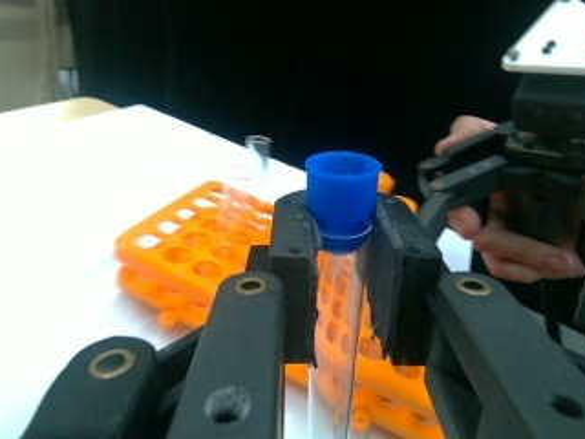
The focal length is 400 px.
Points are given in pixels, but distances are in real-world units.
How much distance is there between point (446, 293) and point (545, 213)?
0.22m

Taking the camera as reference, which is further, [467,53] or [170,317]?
[467,53]

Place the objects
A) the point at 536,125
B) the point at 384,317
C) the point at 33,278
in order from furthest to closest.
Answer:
the point at 33,278
the point at 536,125
the point at 384,317

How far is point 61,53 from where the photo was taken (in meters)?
1.61

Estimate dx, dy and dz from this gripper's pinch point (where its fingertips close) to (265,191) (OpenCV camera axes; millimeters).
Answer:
(-41, -34, 343)

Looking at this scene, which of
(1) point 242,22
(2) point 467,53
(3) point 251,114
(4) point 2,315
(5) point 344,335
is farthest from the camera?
(3) point 251,114

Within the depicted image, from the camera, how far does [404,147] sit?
1.05 metres

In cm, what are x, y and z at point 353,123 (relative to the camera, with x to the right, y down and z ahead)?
(16.9, -26.4, 109.4)

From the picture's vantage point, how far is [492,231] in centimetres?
25.3

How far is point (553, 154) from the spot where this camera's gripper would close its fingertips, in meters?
0.18

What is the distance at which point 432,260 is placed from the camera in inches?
3.11

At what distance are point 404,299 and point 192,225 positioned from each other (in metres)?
0.23

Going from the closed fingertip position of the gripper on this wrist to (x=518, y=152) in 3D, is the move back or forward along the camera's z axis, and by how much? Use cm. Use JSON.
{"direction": "forward", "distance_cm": 12.1}

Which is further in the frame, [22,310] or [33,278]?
[33,278]

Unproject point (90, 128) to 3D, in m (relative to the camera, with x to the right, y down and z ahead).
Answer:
(-0.249, -0.111, 0.488)

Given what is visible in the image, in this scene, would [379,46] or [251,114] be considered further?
[251,114]

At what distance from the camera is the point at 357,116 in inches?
42.56

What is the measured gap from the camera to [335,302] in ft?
0.34

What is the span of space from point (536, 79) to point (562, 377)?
22.3cm

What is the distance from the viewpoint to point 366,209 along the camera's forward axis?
99 millimetres

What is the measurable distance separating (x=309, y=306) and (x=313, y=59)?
43.31 inches

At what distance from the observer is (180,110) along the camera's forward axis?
1380 millimetres

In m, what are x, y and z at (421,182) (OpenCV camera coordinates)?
(0.082, -0.024, 0.252)

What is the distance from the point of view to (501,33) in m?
0.86

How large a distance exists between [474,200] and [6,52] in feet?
5.96

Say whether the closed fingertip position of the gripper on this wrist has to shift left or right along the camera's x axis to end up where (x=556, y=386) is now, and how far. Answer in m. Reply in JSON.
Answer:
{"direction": "right", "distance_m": 0.023}

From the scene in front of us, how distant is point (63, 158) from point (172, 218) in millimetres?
208
